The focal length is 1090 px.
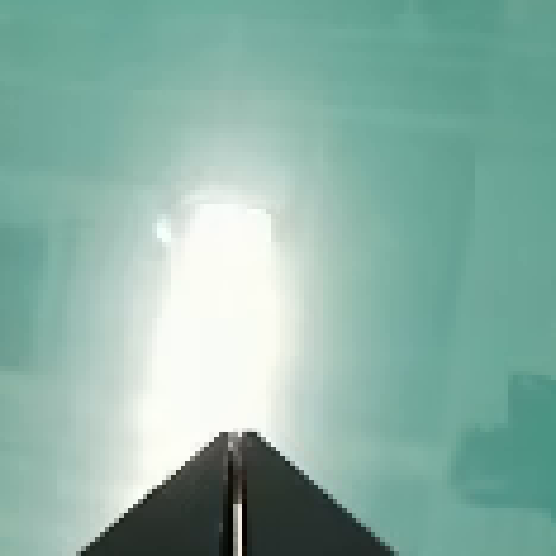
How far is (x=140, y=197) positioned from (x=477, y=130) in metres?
0.115

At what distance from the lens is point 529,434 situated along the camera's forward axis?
348mm

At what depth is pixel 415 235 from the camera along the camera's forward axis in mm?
360

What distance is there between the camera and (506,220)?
13.91 inches

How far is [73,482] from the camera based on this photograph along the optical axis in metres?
0.385

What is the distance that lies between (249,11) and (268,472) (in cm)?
25.4

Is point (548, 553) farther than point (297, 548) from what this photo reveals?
Yes

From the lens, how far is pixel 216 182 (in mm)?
372

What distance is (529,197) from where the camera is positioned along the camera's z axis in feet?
1.154

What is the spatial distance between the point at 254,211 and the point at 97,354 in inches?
2.98

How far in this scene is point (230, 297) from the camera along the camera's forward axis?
0.370m

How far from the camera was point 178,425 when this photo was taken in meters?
0.375

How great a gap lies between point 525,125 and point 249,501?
238mm

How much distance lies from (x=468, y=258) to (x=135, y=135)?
122 mm

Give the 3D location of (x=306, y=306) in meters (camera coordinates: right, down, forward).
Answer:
(0.009, 0.010, 0.366)

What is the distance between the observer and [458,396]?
354 millimetres

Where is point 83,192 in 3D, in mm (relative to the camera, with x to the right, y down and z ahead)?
(-70, -31, 385)

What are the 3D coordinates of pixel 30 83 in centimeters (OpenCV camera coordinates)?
(-9.0, -7.1, 39.3)

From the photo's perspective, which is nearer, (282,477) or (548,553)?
(282,477)

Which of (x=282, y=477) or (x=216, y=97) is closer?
(x=282, y=477)

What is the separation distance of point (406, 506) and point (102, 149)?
0.161 m
